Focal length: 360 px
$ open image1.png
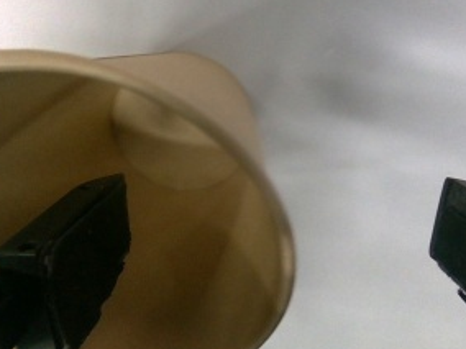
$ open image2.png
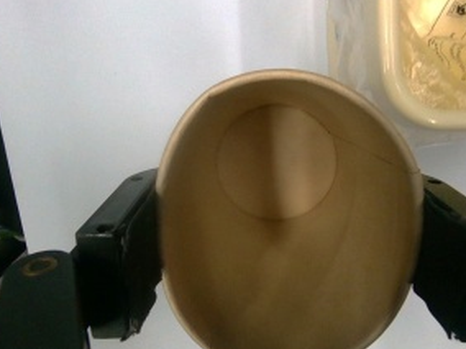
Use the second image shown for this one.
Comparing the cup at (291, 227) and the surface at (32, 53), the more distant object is the surface at (32, 53).
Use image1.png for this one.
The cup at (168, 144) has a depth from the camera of 139 mm.
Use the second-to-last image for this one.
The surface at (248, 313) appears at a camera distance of 80 mm.
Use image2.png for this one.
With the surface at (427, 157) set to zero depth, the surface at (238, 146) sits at -126 mm.
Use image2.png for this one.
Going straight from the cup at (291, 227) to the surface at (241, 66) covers 162 mm.
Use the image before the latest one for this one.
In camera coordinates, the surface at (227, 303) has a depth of 89 mm.
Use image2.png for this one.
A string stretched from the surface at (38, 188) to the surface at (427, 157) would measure 332 mm.
